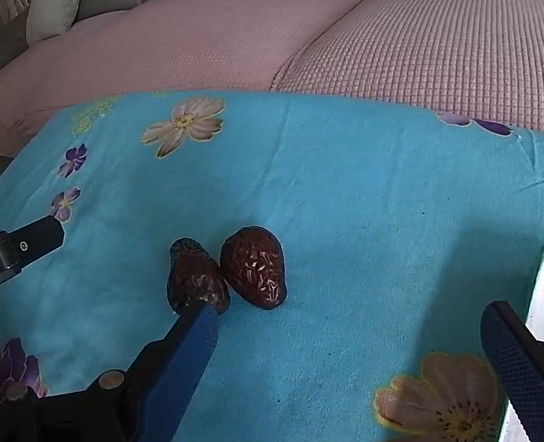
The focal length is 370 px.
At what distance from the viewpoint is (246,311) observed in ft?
0.636

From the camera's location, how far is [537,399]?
0.200 ft

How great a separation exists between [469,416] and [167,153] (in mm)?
286

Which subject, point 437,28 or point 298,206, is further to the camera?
point 437,28

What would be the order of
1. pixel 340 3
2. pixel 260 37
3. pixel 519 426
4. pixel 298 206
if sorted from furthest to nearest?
1. pixel 340 3
2. pixel 260 37
3. pixel 298 206
4. pixel 519 426

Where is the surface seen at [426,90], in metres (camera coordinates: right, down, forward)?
(0.135, -0.118, 0.290)

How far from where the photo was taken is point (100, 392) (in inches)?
2.91

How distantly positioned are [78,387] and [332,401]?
0.154 metres

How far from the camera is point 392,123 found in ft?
0.817

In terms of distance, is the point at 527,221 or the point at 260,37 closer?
the point at 527,221

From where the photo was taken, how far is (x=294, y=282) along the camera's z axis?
19.6cm

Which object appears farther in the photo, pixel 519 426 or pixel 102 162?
pixel 102 162

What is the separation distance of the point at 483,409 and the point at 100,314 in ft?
0.742

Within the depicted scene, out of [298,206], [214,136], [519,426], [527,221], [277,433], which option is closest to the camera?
[519,426]

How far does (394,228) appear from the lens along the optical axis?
198mm

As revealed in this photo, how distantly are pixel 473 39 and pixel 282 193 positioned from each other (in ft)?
0.890

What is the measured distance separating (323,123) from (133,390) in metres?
0.235

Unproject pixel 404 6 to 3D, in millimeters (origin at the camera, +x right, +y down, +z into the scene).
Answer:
(167, -291, 406)

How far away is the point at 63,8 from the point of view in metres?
1.002

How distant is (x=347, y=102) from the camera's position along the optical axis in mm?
279

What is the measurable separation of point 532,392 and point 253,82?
415 millimetres

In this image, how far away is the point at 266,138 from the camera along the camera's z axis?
0.277 meters

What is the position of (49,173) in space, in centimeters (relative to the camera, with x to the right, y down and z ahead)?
(-24.8, -4.7, 34.5)
